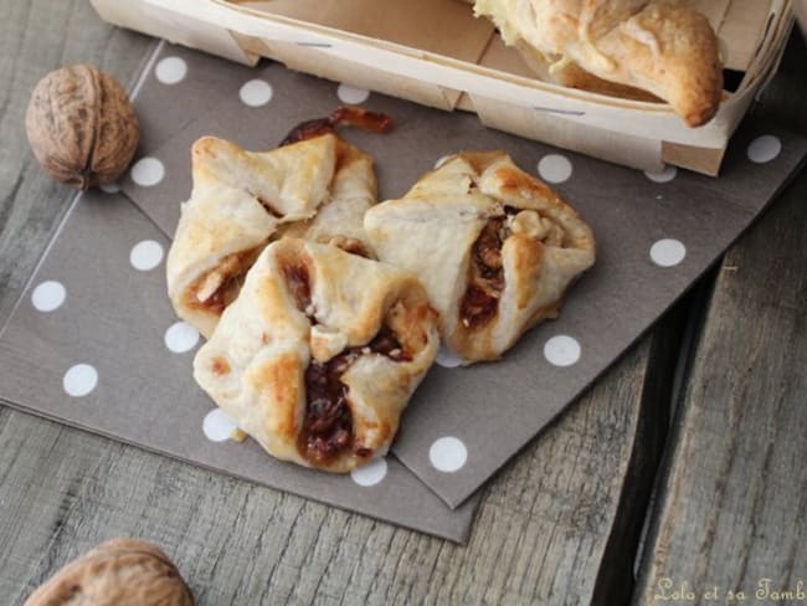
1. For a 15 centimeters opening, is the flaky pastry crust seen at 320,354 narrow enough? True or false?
true
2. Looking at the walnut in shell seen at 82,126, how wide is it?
3.5 centimeters
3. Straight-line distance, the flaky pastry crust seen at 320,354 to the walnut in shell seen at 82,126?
12.2 centimeters
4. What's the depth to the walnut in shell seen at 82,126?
58.2 centimeters
